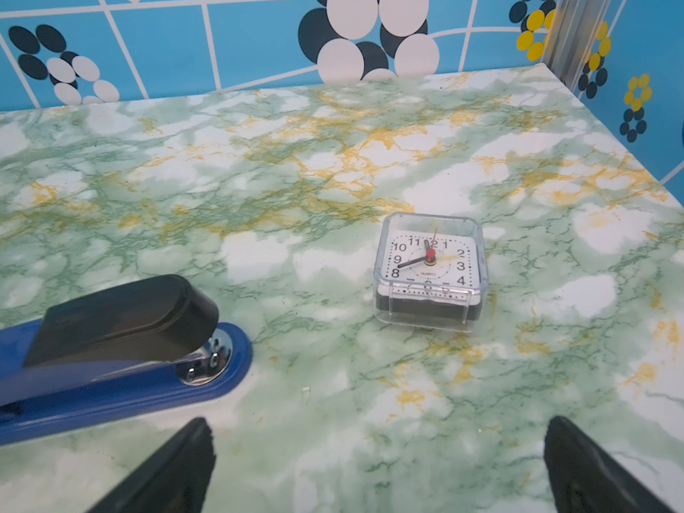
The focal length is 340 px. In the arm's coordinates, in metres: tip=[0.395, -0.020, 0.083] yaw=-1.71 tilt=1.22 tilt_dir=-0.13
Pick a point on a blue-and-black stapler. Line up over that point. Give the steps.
Blue-and-black stapler: pixel (44, 366)
Spot straight below the gripper: (365, 489)
Gap right in the image ≈ -0.126 m
Gap up in the image ≈ 0.031 m
Image right, in the arm's axes = (cos(yaw), sin(yaw)) = (cos(-1.71), sin(-1.71)) = (-0.139, -0.990)
Image up, in the arm's axes = (-sin(yaw), cos(yaw)) = (0.990, -0.139)
Move = gap right * image right + gap up * image up = -0.126 * (-0.139, -0.990) + 0.031 * (0.990, -0.139) = (0.048, 0.120) m
New position = tip + move = (0.395, -0.020) + (0.048, 0.120) = (0.443, 0.100) m
Length of the move = sqrt(0.048^2 + 0.120^2) = 0.129 m
Already lined up (within 0.02 m)? 0.129 >= 0.02, so no
